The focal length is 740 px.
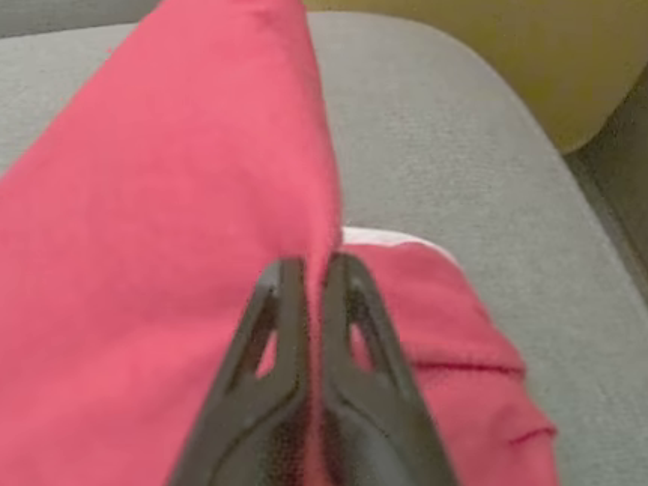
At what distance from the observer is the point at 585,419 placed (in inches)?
8.63

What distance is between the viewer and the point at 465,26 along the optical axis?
0.51m

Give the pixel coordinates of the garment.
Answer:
(62, 370)

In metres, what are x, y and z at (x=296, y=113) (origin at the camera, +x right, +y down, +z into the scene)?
(-0.005, -0.024, 0.135)

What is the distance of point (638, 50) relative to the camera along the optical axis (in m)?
0.57

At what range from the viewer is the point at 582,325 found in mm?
241

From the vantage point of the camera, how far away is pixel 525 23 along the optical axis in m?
0.52

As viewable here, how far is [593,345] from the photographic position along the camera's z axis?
0.775 ft

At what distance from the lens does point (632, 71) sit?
1.957 ft

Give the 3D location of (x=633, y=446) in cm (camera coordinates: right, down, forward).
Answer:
(8.8, 5.8, 21.4)

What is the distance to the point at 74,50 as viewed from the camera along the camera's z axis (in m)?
0.36
